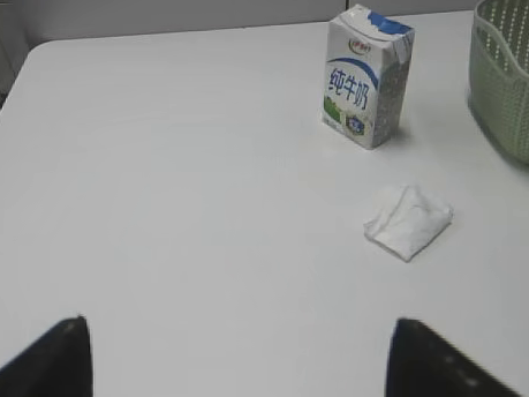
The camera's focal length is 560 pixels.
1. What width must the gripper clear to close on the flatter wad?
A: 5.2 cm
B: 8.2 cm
A
